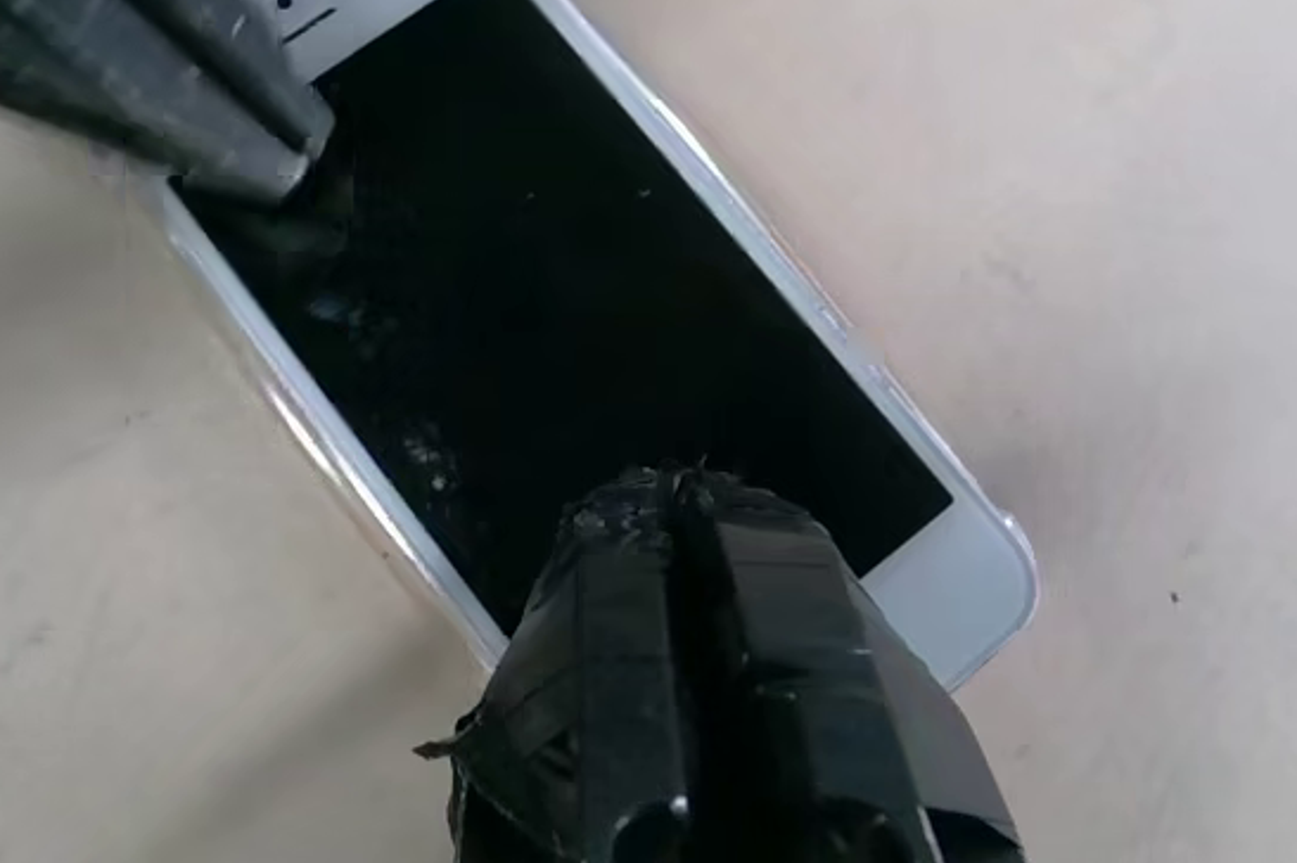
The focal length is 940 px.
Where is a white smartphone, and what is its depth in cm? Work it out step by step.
Pixel: (510, 209)
Edges: (371, 520), (746, 207)
Span in the image = √((746 − 371)² + (520 − 207)²) = 488 px
Physical span ≈ 6.1 cm
Depth = focal length × physical span / span in the image = 940 × 6.1 / 488 = 11.8 cm
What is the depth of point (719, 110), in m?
0.124
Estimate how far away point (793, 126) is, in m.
0.125
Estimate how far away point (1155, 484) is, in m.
0.117
